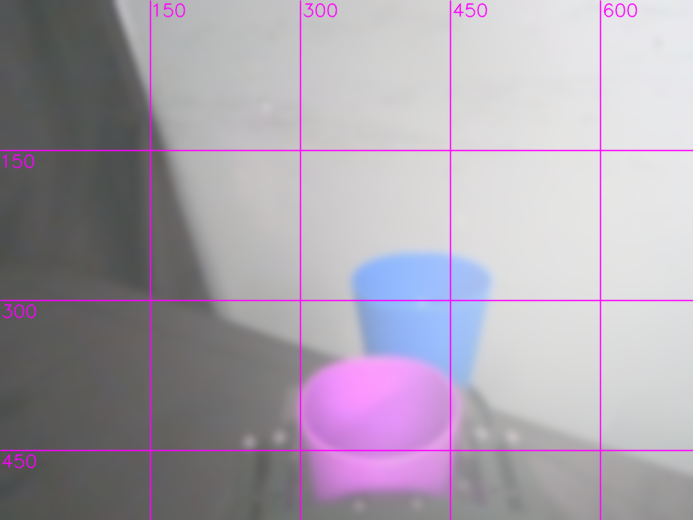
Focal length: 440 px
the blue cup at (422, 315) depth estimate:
18.9 centimetres.
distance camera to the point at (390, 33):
52.1 centimetres.
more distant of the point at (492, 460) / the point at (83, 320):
The point at (83, 320).
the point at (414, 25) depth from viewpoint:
50.2 centimetres.
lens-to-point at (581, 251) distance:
51.3 centimetres.
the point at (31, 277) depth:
62.5 centimetres.
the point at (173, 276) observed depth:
88.2 centimetres.
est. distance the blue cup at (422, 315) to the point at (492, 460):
7.0 centimetres.
